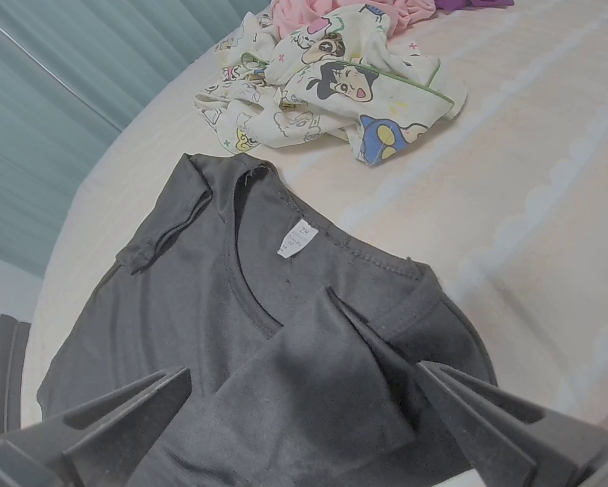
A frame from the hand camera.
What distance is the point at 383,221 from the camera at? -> 0.151 m.
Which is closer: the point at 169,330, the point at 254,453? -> The point at 254,453.
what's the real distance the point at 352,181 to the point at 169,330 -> 0.194 m.
